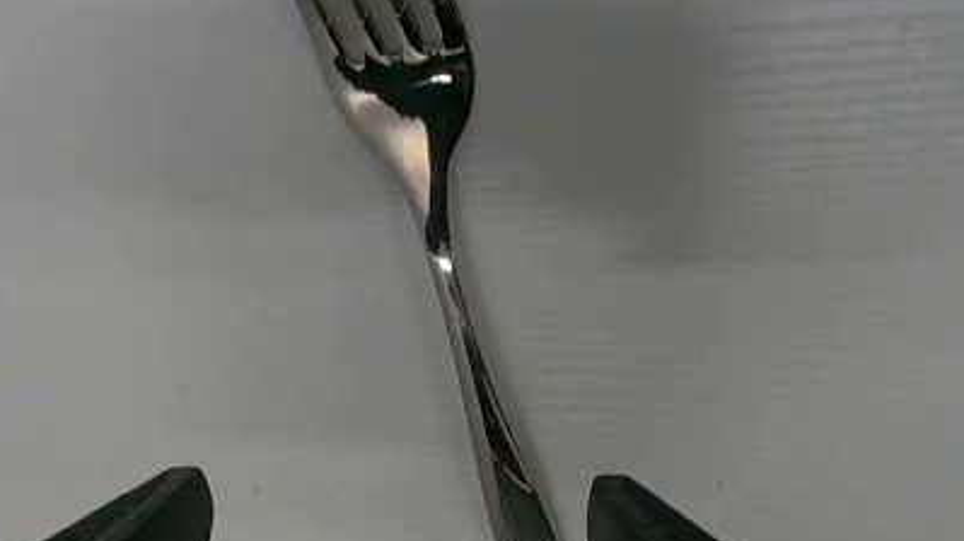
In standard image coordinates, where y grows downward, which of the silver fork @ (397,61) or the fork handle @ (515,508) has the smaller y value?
the silver fork
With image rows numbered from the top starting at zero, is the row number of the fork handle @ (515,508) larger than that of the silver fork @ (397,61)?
yes
